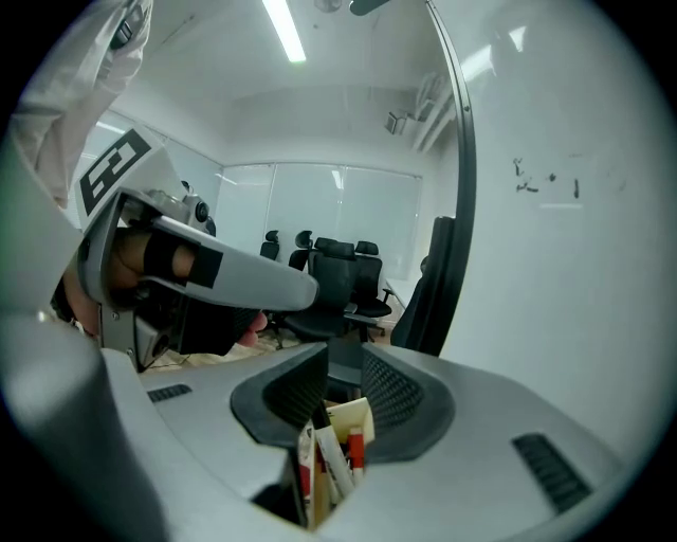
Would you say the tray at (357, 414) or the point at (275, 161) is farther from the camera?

point at (275, 161)

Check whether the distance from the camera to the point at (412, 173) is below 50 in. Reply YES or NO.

NO

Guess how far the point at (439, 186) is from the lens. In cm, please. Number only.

200.5

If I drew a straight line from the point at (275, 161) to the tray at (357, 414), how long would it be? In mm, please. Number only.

2938

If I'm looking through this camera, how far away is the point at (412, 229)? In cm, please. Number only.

217.1

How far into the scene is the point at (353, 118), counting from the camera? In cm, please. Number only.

194.3

